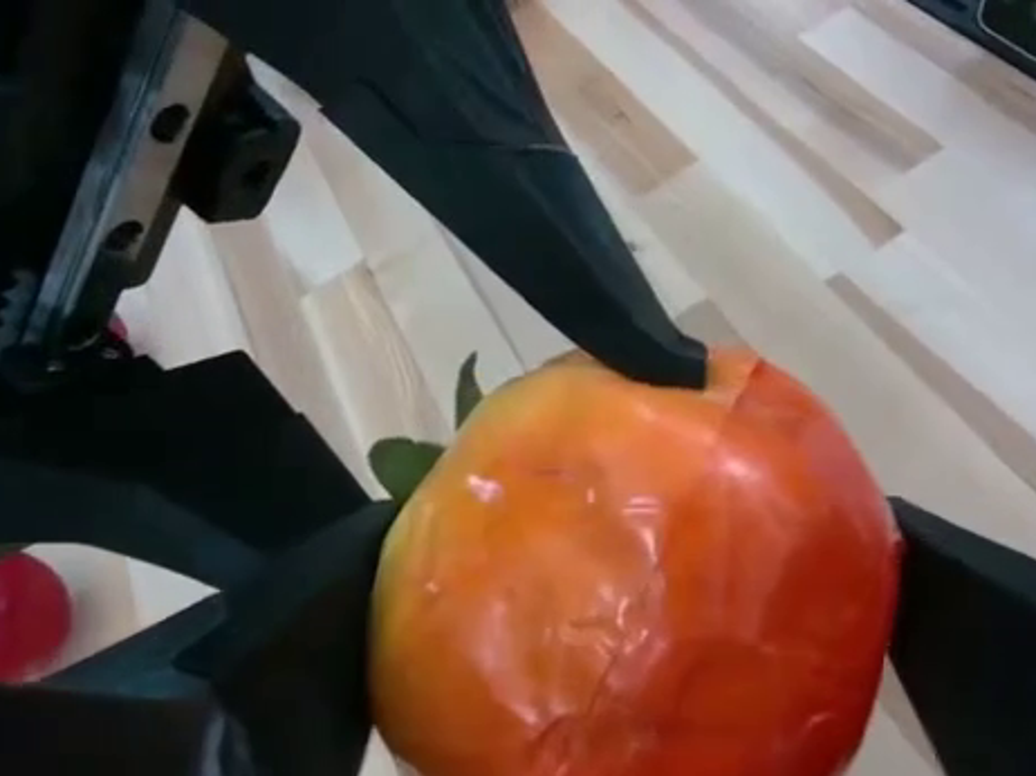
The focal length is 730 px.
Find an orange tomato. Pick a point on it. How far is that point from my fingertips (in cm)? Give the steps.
Where the fingertips would meet: pixel (635, 539), depth ≈ 11.0 cm
Orange tomato: pixel (637, 579), depth ≈ 7.1 cm
Ahead = object depth - fingertip depth = 7.1 - 11.0 = -3.9 cm
Right of the fingertips ≈ -0.3 cm
Down from the fingertips ≈ -0.3 cm
Straight-line distance = √(ahead² + right² + down²) = √((-3.9)² + (-0.3)² + (-0.3)²) = 3.9 cm
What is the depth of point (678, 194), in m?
0.372
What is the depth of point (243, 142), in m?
0.122
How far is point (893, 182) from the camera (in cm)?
33.9
